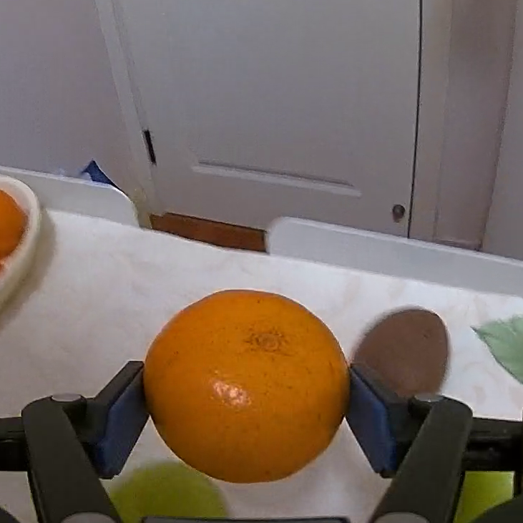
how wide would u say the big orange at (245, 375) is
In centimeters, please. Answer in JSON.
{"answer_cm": 4.9}
